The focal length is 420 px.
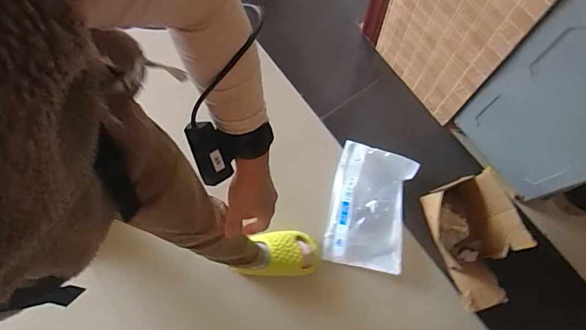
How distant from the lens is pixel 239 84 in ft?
1.402

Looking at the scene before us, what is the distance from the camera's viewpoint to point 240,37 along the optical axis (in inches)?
15.24

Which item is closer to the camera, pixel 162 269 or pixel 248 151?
pixel 248 151

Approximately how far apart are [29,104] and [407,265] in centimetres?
107.9

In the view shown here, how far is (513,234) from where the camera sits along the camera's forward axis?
0.987 meters

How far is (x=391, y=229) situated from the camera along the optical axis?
1.122m

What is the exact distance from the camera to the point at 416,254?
112.4 cm

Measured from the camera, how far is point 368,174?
114.0 centimetres

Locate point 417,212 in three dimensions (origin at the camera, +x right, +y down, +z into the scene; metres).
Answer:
(0.339, 0.130, 1.128)

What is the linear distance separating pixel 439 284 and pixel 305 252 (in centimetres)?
36.2

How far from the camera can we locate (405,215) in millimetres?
1140

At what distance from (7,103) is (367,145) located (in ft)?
3.374

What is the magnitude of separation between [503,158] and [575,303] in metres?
0.417

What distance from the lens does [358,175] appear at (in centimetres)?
114.0

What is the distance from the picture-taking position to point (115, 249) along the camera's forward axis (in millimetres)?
1189

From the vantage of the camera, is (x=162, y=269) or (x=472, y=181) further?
(x=162, y=269)

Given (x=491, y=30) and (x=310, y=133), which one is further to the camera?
(x=310, y=133)

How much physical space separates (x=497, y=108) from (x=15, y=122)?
101.9 centimetres

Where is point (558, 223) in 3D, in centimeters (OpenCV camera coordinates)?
(71.7, 15.8, 112.0)

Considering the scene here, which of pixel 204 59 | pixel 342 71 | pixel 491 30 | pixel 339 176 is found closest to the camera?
pixel 204 59

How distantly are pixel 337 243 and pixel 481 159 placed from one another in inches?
18.58

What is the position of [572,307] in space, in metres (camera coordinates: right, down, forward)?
(0.718, 0.366, 1.067)

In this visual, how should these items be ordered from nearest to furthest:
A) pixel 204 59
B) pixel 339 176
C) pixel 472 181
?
pixel 204 59, pixel 472 181, pixel 339 176
